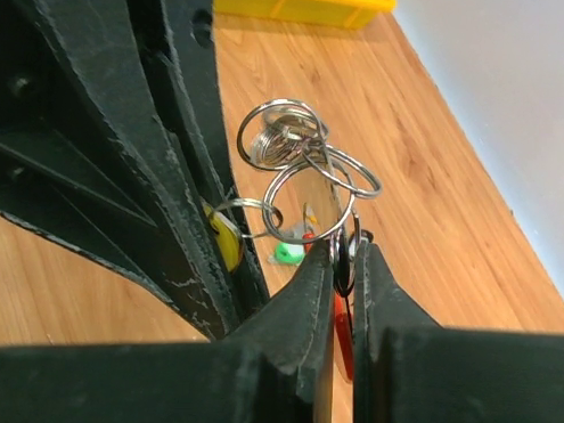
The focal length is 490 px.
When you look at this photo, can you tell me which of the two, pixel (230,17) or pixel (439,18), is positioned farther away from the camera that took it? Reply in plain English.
Pixel (439,18), I'd say.
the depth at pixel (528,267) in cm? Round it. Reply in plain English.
63cm, roughly.
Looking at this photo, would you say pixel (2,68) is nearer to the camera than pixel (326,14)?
Yep
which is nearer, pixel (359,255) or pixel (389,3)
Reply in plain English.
Pixel (359,255) is nearer the lens.
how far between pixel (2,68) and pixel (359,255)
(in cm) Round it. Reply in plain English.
The distance is about 9cm.
